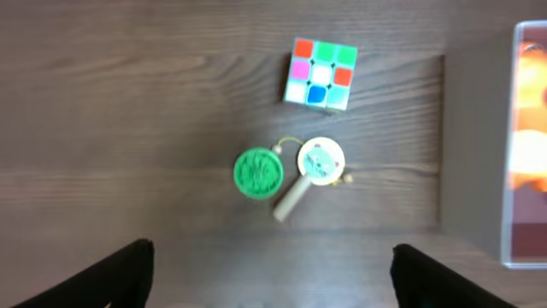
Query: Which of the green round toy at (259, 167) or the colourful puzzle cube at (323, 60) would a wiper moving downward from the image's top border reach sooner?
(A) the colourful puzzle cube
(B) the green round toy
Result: (A)
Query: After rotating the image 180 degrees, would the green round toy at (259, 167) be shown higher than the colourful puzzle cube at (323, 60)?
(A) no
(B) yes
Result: (B)
